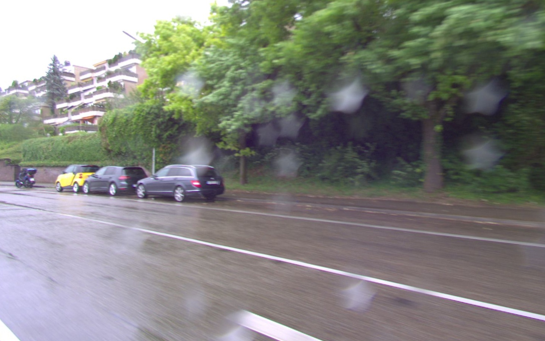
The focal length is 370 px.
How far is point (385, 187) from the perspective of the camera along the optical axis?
1536cm

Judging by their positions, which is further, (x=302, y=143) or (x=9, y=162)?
(x=9, y=162)

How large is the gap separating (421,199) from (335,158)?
5.23 metres

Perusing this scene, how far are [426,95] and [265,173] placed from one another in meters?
10.8

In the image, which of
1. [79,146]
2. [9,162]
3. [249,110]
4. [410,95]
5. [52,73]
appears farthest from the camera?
[52,73]

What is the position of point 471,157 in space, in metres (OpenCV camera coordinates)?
(8.09, -0.50, 14.86)

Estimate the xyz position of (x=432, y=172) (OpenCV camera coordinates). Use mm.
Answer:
(6031, 94, 13840)

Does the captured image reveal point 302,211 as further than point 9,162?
No

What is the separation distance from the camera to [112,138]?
2464cm

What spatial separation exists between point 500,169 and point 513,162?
1.49 feet

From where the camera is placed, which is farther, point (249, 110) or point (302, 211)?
point (249, 110)

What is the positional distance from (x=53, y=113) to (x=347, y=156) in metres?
69.0

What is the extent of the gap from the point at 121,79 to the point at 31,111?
22.3 m

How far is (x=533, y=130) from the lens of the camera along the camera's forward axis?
12.8 meters

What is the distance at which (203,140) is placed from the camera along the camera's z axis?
2496 centimetres

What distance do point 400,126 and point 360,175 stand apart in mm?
2899

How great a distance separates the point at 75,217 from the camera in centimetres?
1092

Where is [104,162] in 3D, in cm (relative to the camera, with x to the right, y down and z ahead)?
(-1168, -57, 2636)

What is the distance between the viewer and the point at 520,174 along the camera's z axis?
12336 mm

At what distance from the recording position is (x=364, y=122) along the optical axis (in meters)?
16.8

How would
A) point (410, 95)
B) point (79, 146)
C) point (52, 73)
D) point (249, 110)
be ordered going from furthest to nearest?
point (52, 73), point (79, 146), point (410, 95), point (249, 110)

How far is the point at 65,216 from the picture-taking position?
11.2 metres

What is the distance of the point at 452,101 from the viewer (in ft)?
50.5
